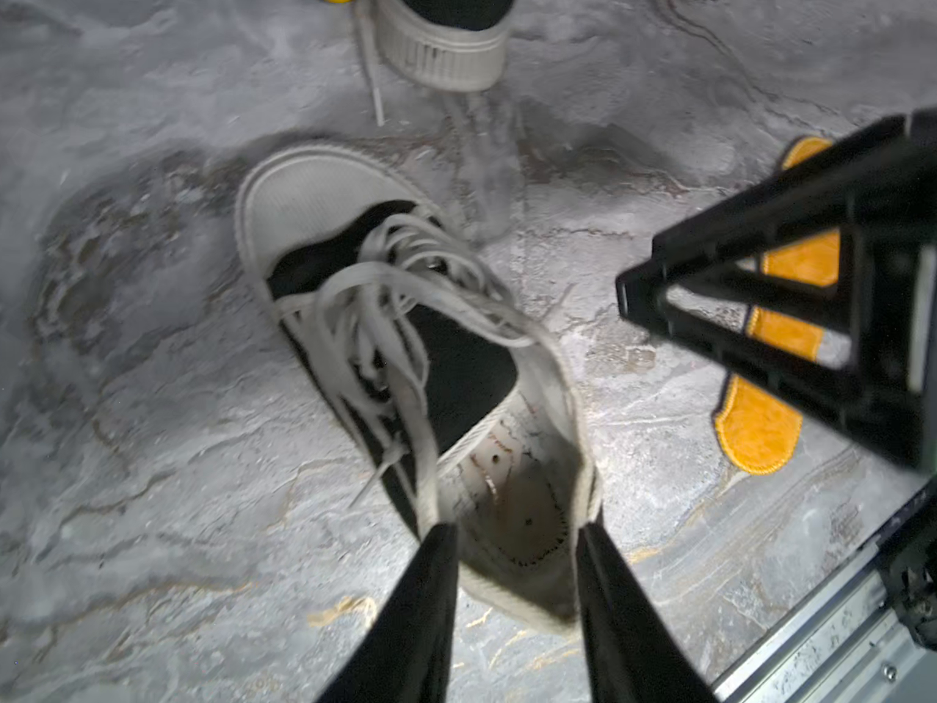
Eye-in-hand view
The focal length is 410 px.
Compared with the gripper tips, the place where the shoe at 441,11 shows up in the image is higher.
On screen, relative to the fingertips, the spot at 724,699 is lower.
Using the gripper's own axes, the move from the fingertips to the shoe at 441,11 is 3.6 cm left, 12.1 cm up and 16.9 cm forward.
